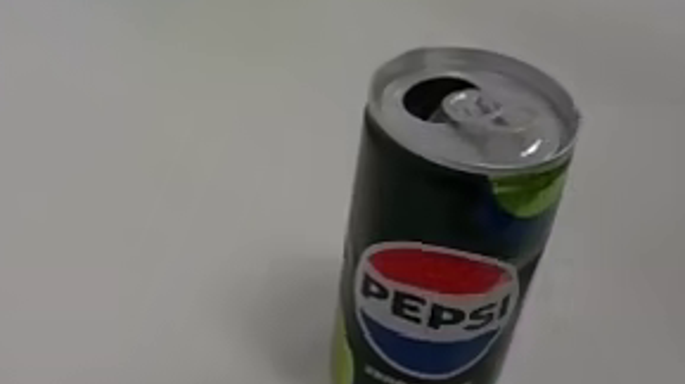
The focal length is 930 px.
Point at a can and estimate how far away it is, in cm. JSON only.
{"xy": [456, 188], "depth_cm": 21.4}
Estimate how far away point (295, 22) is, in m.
0.448
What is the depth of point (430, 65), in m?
0.238
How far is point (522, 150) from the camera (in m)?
0.220
